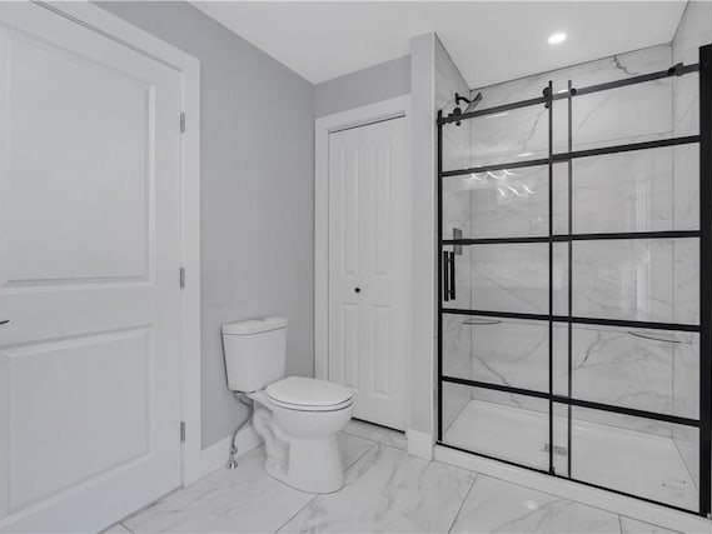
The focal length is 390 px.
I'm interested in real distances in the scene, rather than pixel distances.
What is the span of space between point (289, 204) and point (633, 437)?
2.42 metres

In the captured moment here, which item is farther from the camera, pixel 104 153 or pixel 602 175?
pixel 602 175

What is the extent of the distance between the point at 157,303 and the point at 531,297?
6.84 feet

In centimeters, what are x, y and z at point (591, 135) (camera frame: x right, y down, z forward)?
(135, -76, 226)

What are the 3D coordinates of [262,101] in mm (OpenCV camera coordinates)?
(-556, -975, 2271)

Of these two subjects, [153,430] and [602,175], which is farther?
[602,175]

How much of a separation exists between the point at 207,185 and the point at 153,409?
1087 millimetres

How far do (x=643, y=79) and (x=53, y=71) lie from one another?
92.8 inches

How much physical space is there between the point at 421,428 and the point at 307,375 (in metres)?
0.87

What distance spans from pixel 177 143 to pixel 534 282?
2144 millimetres

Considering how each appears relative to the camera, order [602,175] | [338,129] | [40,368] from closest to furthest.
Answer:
[40,368] < [602,175] < [338,129]

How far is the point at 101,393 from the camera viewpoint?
154 cm

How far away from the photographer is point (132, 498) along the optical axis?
163cm

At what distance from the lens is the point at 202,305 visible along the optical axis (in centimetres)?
192

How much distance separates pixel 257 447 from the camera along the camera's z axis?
7.37 feet

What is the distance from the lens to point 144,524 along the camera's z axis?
1.56 m

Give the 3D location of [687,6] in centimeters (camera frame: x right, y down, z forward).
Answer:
(160, -126, 191)

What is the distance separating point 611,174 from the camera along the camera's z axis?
6.93ft

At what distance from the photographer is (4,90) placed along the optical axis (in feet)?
4.14

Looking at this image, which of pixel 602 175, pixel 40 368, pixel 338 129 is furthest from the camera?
pixel 338 129

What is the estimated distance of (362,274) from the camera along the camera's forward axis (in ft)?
8.46

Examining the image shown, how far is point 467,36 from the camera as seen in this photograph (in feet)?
7.16

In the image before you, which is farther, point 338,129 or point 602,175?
point 338,129
